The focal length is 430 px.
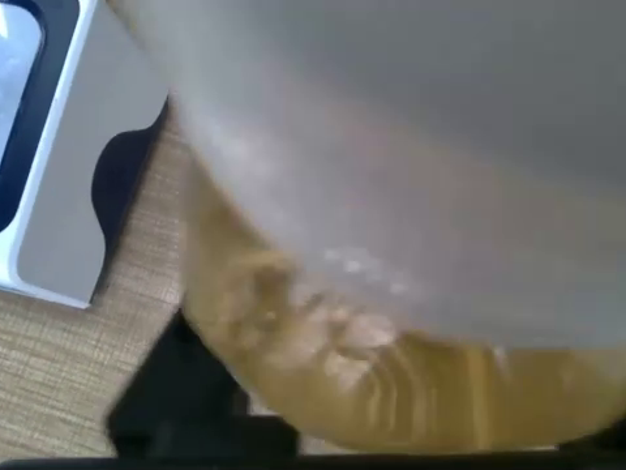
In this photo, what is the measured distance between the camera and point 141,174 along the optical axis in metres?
0.191

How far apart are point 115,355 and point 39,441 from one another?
0.040 metres

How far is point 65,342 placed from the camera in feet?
0.579

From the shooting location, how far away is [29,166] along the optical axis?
140 mm

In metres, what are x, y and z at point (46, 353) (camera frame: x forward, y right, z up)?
(0.176, -0.105, -0.047)

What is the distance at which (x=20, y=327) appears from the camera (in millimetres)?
180

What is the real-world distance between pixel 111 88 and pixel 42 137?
0.033 m

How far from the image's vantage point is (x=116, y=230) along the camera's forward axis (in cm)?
18.2

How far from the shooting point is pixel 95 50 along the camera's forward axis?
0.498 ft

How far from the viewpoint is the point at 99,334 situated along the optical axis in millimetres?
176

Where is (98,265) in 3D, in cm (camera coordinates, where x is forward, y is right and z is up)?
(17.6, -8.5, -1.2)

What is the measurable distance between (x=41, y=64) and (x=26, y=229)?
5.3 centimetres

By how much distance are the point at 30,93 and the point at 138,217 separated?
0.063 meters

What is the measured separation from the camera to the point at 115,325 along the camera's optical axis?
177 mm

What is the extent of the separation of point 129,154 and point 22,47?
1.97 inches

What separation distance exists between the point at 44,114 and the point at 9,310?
0.089 m

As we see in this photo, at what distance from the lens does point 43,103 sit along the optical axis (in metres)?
0.142

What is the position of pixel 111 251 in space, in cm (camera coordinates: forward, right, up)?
(18.3, -8.3, -0.7)
